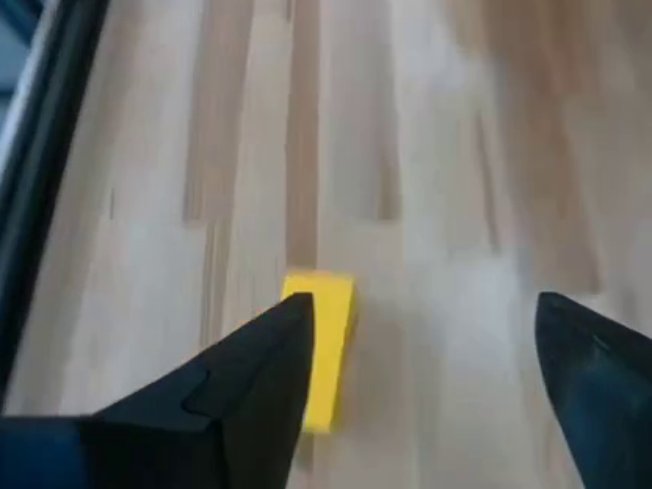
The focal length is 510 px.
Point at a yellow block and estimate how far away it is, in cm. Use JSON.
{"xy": [329, 287], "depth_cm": 20.8}
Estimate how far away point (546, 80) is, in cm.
28.3
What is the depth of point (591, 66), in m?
0.285
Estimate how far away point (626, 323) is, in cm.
22.4
